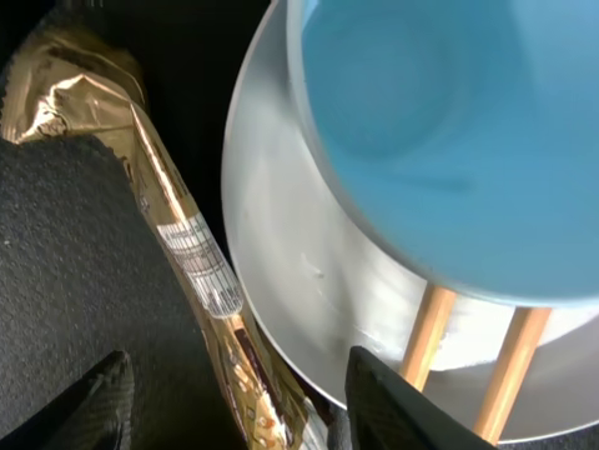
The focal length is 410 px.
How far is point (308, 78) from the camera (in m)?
0.130
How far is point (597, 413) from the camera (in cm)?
14.7
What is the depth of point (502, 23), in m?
0.127
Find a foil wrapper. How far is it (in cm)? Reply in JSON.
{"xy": [74, 85], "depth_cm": 11.8}
